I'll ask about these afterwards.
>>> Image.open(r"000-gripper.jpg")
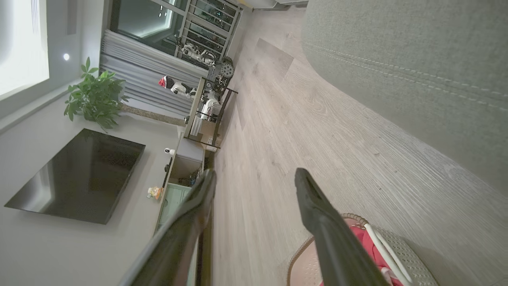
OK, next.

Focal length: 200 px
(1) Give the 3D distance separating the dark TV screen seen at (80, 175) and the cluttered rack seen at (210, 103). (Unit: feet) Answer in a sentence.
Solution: That's roughly 6.3 ft.
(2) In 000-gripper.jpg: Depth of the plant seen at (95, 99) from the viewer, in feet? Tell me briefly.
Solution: Roughly 10.2 ft.
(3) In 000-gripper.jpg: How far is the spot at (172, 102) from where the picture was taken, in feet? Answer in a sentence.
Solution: The spot at (172, 102) sits about 12.4 ft away.
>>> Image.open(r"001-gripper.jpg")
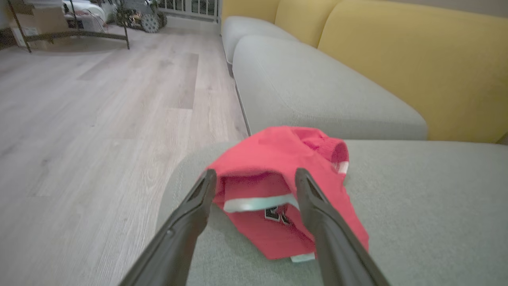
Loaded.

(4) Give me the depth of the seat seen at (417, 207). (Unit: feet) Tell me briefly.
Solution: Close to 1.0 ft.
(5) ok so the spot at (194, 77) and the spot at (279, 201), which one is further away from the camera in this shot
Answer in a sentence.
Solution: That would be the spot at (194, 77).
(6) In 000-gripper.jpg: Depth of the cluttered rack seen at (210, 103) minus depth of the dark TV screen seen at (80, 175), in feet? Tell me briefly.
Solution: About 3.9 ft.
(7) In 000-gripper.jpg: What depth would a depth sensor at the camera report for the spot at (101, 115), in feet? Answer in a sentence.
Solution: That's 9.9 ft.
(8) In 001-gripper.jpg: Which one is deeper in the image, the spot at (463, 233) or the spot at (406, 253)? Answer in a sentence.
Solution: It's the spot at (463, 233).
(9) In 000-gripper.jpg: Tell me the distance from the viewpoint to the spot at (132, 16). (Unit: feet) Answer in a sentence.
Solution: That's 11.4 ft.
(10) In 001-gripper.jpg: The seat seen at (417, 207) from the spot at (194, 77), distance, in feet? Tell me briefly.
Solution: Around 5.2 ft, point to point.
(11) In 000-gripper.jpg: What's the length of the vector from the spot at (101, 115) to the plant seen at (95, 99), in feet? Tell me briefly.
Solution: roughly 1.1 ft
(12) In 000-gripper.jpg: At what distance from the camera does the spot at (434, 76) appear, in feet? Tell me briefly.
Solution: Looks like 0.6 ft.
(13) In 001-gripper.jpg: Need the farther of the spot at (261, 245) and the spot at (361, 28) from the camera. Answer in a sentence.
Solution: The spot at (361, 28) is further.
